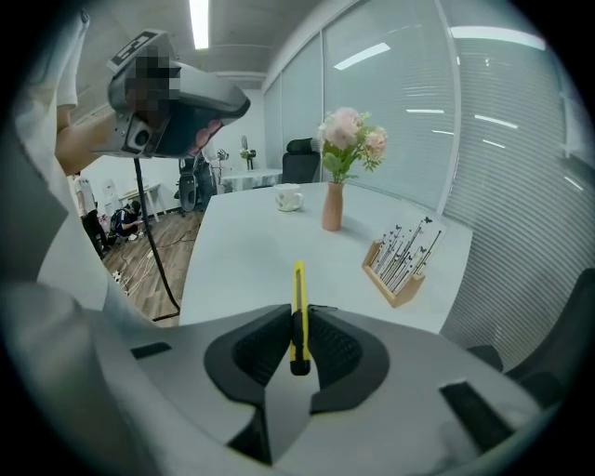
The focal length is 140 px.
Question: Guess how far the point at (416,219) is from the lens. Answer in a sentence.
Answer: In this image, the depth of the point at (416,219) is roughly 16.7 cm.

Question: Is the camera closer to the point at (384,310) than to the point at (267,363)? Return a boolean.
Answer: False

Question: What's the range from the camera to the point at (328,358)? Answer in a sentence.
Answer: The depth at the point at (328,358) is 6.8 cm.

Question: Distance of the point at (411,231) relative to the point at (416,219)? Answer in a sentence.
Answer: The straight-line distance between the point at (416,219) and the point at (411,231) is 2.0 cm.

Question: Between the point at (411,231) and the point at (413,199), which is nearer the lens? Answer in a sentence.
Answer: Of the point at (413,199) and the point at (411,231), the camera is closer to the point at (411,231).

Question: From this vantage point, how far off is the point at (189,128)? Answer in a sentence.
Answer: The point at (189,128) sits 10.8 cm from the camera.

